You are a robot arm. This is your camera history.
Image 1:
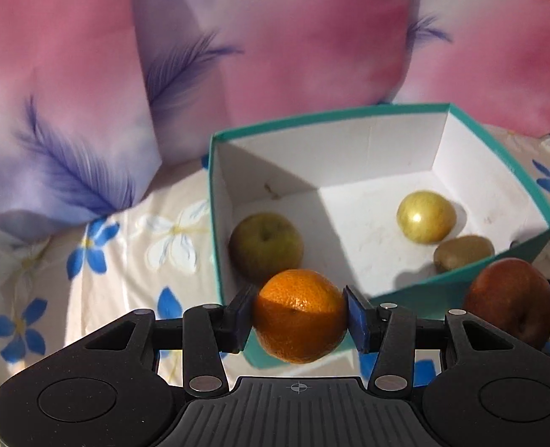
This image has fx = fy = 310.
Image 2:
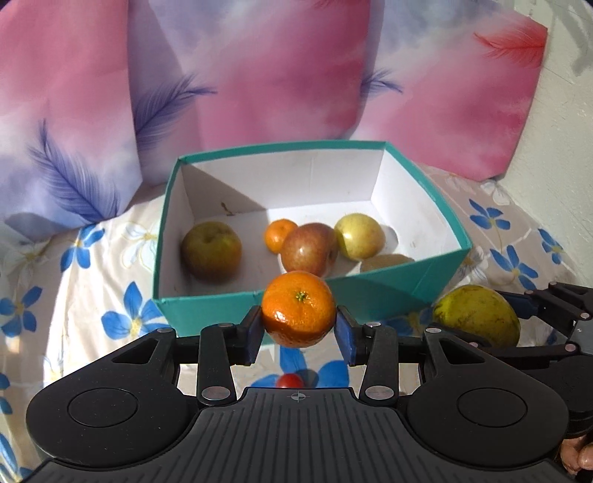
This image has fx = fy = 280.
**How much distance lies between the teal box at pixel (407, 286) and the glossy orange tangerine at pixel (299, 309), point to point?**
0.153 m

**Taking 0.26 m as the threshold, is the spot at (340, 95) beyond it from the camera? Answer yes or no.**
Yes

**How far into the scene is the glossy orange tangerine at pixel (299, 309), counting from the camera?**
0.126 m

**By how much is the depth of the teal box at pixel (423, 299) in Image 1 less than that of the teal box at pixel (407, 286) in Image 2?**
0.048 m

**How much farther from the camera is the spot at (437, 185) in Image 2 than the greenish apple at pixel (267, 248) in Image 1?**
0.209 m

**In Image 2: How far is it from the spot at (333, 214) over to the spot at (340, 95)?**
0.236 m

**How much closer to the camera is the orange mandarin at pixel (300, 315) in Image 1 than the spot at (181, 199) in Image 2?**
0.194 m

